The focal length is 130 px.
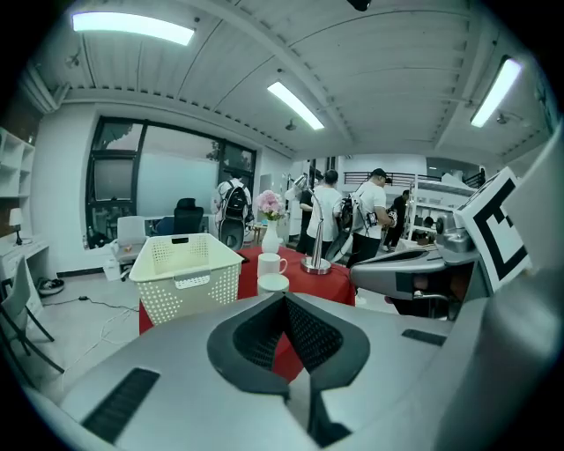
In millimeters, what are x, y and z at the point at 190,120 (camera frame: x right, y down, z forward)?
(-1665, -1974, 1754)

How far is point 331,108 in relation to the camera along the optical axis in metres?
1.619

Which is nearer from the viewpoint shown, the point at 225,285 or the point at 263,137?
the point at 225,285

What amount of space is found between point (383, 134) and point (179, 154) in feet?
13.901

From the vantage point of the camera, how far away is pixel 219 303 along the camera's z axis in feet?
0.953

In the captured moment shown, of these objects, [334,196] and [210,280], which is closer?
[210,280]

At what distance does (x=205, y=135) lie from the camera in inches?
90.60

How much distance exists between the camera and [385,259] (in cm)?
15.2

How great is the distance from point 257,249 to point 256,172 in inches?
115.17

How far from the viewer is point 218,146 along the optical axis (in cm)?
258.8

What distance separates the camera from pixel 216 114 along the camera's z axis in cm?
198.8

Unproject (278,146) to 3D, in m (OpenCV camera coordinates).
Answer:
(-0.087, -2.242, 3.336)

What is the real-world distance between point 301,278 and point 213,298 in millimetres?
356

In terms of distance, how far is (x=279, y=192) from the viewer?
125.80 inches

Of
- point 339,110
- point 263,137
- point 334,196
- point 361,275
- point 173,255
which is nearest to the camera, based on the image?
point 361,275

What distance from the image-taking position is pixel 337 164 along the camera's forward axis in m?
6.800

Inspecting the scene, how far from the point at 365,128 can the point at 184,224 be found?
3.734m

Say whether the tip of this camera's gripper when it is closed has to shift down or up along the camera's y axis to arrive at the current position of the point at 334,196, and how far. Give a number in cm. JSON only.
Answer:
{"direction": "up", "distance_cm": 44.6}

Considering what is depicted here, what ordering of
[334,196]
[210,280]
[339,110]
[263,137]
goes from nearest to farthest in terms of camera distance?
[210,280], [334,196], [339,110], [263,137]

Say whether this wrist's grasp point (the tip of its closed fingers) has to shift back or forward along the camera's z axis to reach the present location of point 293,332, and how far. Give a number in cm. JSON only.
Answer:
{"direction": "back", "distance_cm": 2.5}

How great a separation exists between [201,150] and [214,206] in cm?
135.1

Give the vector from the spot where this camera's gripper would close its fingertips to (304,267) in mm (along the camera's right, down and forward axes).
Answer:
(97, 132, 499)

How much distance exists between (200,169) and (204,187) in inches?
14.99

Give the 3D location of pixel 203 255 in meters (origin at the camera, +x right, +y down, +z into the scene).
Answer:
(-0.352, 0.121, 0.540)

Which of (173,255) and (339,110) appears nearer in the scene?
(173,255)

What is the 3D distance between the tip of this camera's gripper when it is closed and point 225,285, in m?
0.248

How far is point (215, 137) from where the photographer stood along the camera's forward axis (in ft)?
8.102
